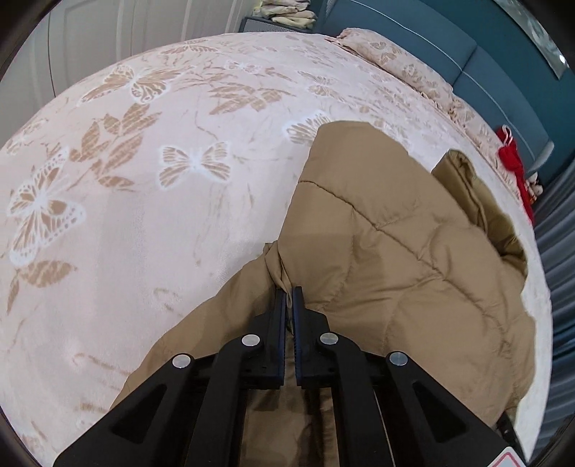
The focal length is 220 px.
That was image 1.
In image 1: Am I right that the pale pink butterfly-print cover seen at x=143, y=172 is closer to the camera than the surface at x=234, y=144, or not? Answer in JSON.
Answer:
{"result": true}
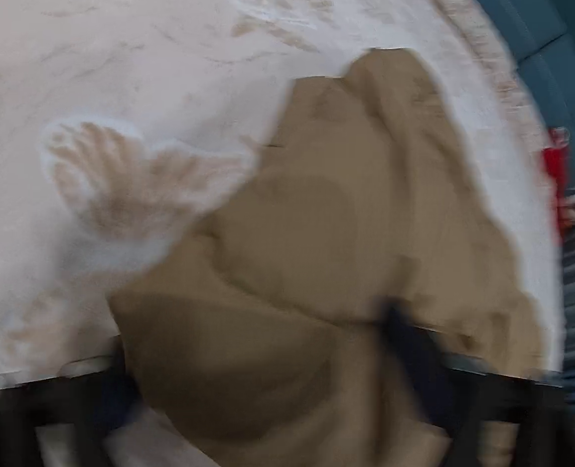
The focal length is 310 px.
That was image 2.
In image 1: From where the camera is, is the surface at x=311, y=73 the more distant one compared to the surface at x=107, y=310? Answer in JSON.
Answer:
{"result": true}
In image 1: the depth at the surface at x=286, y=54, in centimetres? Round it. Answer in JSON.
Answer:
{"result_cm": 38}
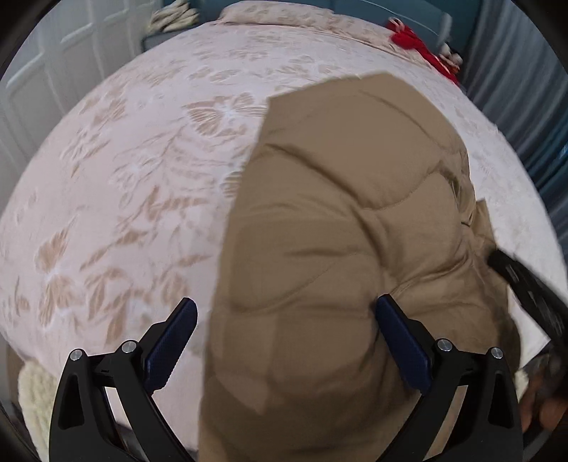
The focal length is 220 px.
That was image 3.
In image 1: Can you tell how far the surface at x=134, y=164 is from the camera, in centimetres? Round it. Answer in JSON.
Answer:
{"result_cm": 14}
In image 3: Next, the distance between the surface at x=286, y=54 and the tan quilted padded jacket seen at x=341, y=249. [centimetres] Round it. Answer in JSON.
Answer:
{"result_cm": 65}
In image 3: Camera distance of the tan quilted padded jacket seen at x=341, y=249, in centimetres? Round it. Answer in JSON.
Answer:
{"result_cm": 10}
